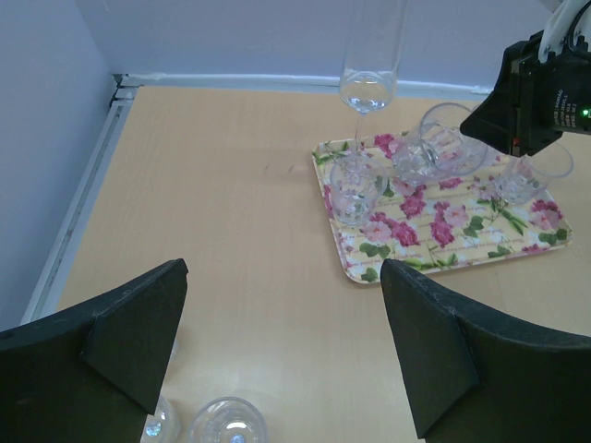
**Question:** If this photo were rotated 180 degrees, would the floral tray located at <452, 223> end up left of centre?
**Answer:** Yes.

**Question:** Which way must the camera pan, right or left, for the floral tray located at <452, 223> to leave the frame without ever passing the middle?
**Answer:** Left.

